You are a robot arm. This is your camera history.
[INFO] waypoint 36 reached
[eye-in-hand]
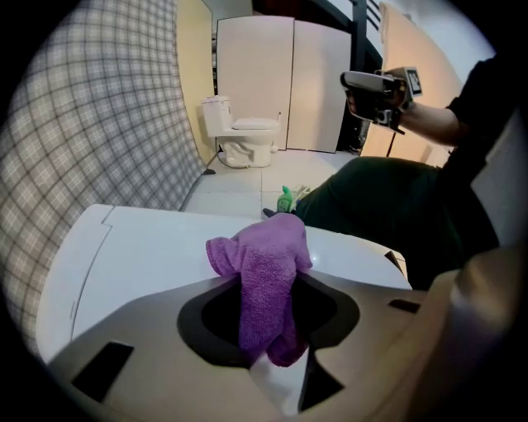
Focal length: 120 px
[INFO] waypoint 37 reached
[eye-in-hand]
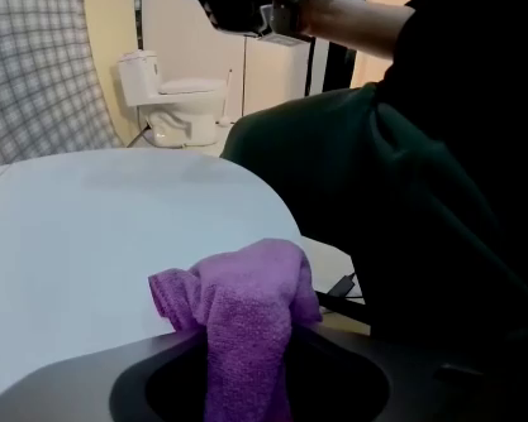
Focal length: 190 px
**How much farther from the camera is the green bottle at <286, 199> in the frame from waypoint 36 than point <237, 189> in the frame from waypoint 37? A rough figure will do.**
443 mm

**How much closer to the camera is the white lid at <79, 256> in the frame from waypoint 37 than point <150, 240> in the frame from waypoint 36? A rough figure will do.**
24 mm

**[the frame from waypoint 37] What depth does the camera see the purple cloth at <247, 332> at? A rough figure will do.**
approx. 71 mm

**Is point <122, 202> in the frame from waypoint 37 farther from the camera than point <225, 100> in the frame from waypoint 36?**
no

